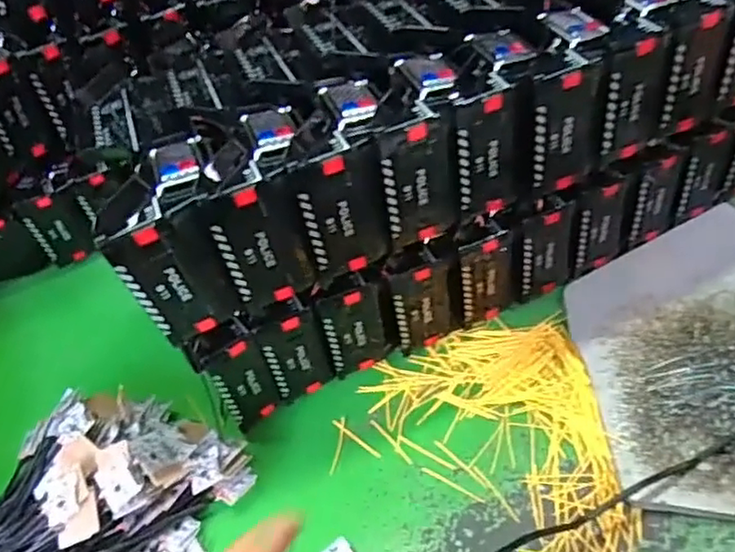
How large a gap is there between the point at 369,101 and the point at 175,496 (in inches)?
13.10

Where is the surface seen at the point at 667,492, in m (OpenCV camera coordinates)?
(0.211, 0.153, 0.450)

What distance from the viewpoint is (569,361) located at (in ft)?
1.79

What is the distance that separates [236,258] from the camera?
41.2 cm

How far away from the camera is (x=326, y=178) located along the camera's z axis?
1.310 ft

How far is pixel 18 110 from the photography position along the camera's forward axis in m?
0.59

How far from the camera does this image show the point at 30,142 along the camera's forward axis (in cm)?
61.3

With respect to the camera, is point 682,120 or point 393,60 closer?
point 393,60

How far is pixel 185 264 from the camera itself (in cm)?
40.3

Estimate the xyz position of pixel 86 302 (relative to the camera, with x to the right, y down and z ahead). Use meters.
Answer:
(-0.307, 0.029, 0.694)

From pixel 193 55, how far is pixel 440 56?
8.17 inches

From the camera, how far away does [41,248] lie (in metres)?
0.70

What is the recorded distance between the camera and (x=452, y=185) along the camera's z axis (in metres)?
0.45

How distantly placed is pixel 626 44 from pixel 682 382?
10.32 inches

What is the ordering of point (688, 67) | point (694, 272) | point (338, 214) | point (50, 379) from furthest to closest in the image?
point (50, 379), point (694, 272), point (688, 67), point (338, 214)

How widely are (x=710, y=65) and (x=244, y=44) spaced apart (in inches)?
14.28

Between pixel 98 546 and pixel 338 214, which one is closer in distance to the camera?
pixel 338 214

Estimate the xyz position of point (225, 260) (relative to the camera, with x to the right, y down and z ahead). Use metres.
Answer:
(-0.091, -0.010, 0.409)

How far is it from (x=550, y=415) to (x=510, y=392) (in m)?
0.04

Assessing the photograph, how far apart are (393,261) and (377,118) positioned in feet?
0.45

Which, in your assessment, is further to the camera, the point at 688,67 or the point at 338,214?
the point at 688,67

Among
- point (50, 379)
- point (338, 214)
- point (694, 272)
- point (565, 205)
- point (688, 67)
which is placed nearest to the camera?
point (338, 214)

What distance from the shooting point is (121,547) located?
1.571 feet
